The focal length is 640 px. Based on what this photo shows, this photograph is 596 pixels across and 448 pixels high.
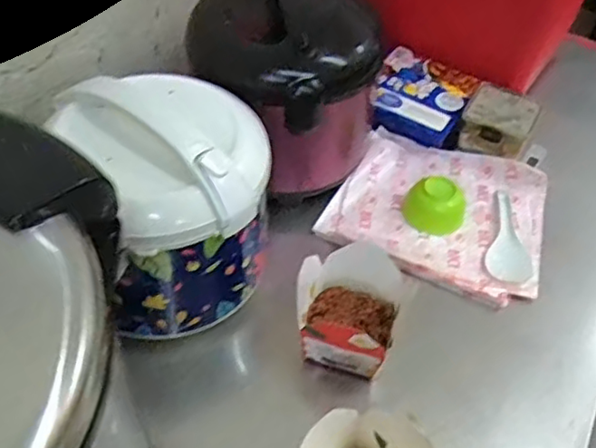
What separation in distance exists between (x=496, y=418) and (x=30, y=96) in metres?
0.682

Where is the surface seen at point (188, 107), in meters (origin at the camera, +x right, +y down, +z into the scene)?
(-0.115, -0.122, 0.672)

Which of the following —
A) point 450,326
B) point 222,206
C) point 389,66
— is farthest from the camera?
point 389,66

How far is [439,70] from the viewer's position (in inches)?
42.02

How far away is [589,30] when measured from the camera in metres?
2.149

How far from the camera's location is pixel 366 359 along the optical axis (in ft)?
2.312

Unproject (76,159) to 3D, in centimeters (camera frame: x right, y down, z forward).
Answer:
(-17.0, -5.0, 49.0)

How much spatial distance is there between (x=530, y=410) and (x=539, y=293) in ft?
0.515

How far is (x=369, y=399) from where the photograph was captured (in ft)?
2.490

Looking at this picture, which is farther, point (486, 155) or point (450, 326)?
point (486, 155)

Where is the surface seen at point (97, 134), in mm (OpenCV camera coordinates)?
(-212, -94, 676)

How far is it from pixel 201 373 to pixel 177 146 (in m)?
0.500

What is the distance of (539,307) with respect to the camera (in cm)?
82.6

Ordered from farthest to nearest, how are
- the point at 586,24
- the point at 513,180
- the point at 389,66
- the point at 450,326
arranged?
1. the point at 586,24
2. the point at 389,66
3. the point at 513,180
4. the point at 450,326

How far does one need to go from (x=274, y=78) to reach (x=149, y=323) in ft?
1.102

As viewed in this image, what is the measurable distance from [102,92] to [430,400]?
513 mm

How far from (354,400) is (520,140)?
18.12 inches

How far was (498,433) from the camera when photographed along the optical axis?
739 millimetres

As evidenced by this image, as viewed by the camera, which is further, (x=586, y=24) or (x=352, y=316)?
(x=586, y=24)

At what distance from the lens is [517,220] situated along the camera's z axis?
0.932 metres

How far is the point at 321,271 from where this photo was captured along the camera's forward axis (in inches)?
30.10

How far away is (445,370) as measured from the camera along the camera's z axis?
31.04 inches

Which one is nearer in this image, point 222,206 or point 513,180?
point 222,206
